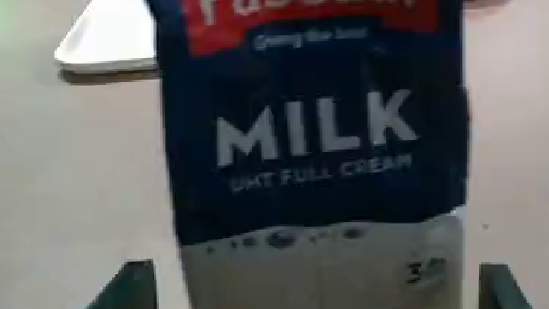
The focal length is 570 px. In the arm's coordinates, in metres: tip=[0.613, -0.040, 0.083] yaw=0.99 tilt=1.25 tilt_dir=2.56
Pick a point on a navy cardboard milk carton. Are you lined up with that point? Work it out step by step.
Navy cardboard milk carton: pixel (306, 86)
Where the gripper would land, going straight down: (321, 269)
Offset right in the image: about 0.000 m
Offset up in the image: about -0.012 m (measured in the arm's xy plane; from this camera angle, the point appears above the landing spot)
Image right, in the arm's axes = (cos(yaw), sin(yaw)) = (cos(0.99), sin(0.99)) = (0.549, 0.836)
Image up, in the arm's axes = (-sin(yaw), cos(yaw)) = (-0.836, 0.549)
Move = offset right * image right + offset up * image up = 0.000 * (0.549, 0.836) + (-0.012) * (-0.836, 0.549) = (0.010, -0.007) m
Target = tip + move = (0.613, -0.040) + (0.010, -0.007) = (0.623, -0.047) m
Distance to move = sqrt(0.010^2 + (-0.007)^2) = 0.012 m
Lined up (within 0.02 m)? 0.012 < 0.02, so yes
